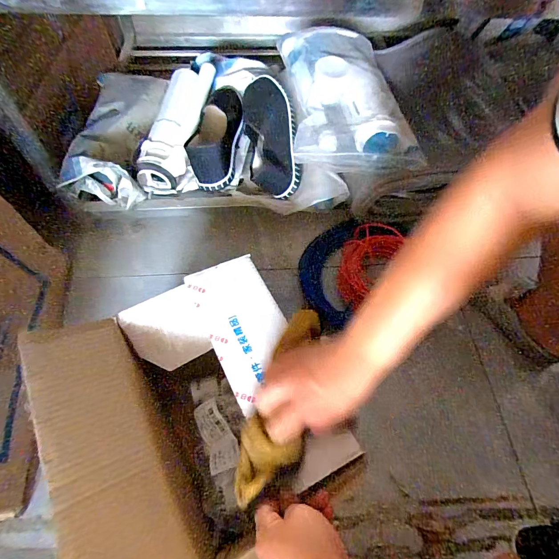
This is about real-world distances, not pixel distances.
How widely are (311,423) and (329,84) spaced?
0.602 m

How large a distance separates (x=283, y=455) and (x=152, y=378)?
0.226 metres

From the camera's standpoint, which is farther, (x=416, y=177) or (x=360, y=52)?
(x=360, y=52)

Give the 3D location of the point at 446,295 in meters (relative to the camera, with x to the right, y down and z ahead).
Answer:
(0.151, 0.015, 0.313)

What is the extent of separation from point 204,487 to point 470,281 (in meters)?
0.383

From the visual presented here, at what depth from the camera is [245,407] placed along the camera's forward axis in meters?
0.402

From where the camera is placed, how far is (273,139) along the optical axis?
67.7 cm

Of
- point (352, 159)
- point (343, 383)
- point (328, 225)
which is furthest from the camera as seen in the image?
point (328, 225)

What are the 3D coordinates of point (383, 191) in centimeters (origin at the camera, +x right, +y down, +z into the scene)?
(19.1, -16.2, 63.7)

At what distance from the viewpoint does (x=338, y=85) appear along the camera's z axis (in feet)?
2.150

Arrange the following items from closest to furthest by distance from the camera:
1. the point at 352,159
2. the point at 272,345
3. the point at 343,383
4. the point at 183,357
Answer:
the point at 343,383 → the point at 272,345 → the point at 183,357 → the point at 352,159

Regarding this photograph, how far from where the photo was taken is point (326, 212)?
0.666m

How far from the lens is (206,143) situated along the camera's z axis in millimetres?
646

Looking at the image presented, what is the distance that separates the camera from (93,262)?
2.221 feet

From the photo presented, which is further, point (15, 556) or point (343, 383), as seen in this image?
point (15, 556)

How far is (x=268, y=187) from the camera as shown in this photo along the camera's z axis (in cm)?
67.4

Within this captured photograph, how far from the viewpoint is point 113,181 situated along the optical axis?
670 mm

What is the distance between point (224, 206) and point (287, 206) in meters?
0.127

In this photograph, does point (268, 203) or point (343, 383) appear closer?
point (343, 383)

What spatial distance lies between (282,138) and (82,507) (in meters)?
0.629

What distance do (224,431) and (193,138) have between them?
501mm

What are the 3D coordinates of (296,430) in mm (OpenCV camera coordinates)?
(17, 150, 345)

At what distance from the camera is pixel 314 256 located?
68.1cm
